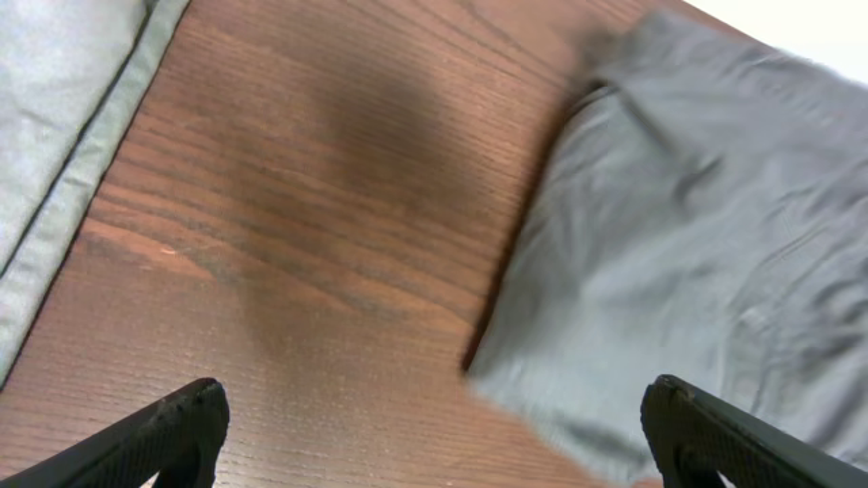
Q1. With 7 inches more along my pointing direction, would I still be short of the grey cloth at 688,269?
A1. Yes

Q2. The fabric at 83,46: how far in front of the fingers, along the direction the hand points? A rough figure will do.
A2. 7 inches

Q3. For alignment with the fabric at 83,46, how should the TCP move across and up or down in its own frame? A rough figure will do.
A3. Left: 7 inches and up: 3 inches

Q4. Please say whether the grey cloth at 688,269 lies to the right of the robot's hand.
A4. Yes

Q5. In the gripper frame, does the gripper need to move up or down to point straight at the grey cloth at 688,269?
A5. Down

